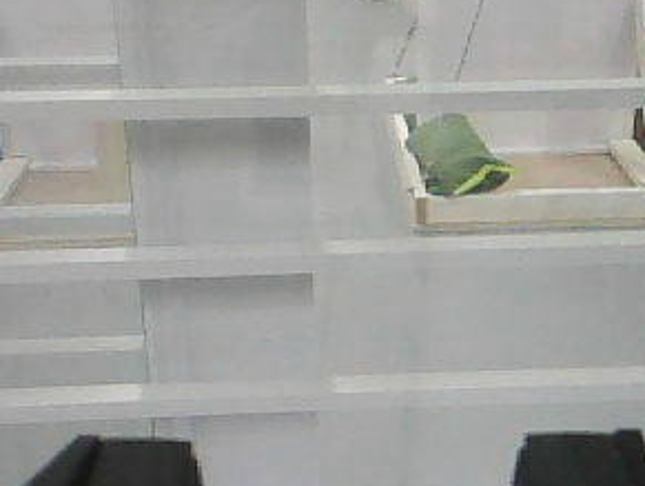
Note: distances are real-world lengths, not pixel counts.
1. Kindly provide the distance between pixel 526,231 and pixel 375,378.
About 9.3cm
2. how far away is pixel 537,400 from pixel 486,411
About 2.3cm
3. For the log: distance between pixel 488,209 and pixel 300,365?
About 10.6cm
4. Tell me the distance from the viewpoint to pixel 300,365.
About 47.9cm
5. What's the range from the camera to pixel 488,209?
About 45.4cm
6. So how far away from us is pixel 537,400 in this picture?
About 48.4cm
